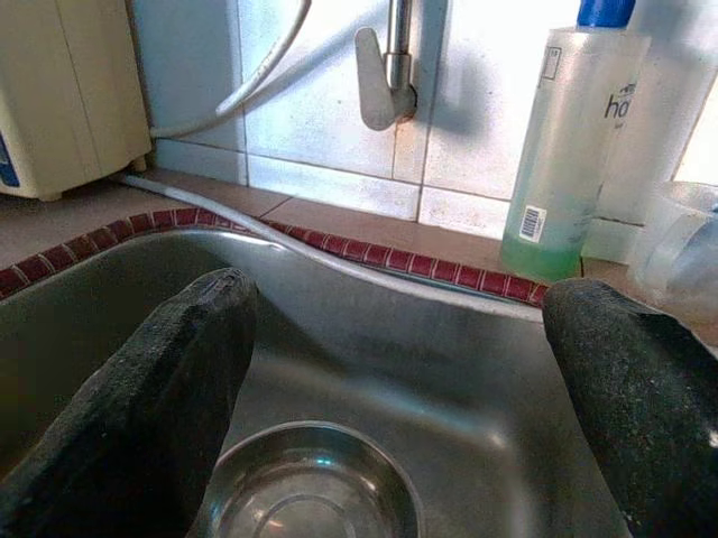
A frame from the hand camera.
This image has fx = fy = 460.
I want to know how far the surface at x=444, y=211 is from the camera. Answer in a sentence.
It's 41.9 cm away.
As seen in the photo, which lies farther from the camera: the surface at x=7, y=300 or the surface at x=206, y=116? Tell me briefly.
The surface at x=206, y=116, by depth.
Compute the depth of the surface at x=305, y=413 in camera coordinates. Tell me briefly.
Maybe 40.1 cm.
Looking at this photo, what's the depth of the surface at x=681, y=93? Answer in a sentence.
I'd estimate 31.4 cm.
Give the 3D distance separating the surface at x=681, y=93 and the surface at x=539, y=158. Tell me briefly.
11.1 cm or so.
How far is the surface at x=305, y=413 from the surface at x=206, y=116? Tell me briefly.
31.1 cm
Okay, the surface at x=539, y=158 versus the surface at x=126, y=64: which one's closer to the camera? Answer in a sentence.
That would be the surface at x=539, y=158.
Please estimate how far the surface at x=7, y=300 lies from the surface at x=444, y=211. Tell me briefly.
Close to 34.9 cm.
